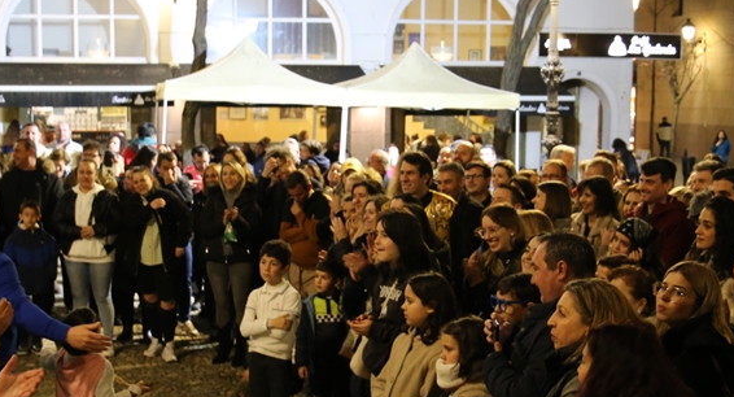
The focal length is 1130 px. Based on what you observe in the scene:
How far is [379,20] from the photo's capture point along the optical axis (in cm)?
2332

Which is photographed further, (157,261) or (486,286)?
(157,261)

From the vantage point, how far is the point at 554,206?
26.7 feet

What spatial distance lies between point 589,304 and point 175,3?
19.3 meters

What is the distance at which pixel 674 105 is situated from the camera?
40.1m

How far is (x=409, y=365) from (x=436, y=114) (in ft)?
61.4

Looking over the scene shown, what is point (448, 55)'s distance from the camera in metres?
24.1

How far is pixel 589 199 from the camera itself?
761 centimetres

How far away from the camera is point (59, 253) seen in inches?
419

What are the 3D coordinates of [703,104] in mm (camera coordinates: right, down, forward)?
(11252, -3124, 39012)

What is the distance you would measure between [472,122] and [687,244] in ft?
59.5

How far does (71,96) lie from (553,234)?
17.8 m

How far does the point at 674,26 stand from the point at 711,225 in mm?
36614

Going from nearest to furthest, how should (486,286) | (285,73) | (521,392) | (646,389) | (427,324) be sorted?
(646,389)
(521,392)
(427,324)
(486,286)
(285,73)

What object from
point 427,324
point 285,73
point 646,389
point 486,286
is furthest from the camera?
point 285,73

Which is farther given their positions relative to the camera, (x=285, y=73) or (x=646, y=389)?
(x=285, y=73)

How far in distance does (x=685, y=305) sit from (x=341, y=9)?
19308 millimetres

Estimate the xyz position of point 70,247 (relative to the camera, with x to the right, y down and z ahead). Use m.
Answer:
(-2.73, 0.45, 10.30)

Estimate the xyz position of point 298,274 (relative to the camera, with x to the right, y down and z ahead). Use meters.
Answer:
(-0.55, 0.61, 9.03)

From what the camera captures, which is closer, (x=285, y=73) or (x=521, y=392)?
(x=521, y=392)

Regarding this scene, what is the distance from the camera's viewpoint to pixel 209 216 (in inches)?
400

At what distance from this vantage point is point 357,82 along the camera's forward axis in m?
14.6

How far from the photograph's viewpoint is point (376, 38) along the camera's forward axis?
23310mm
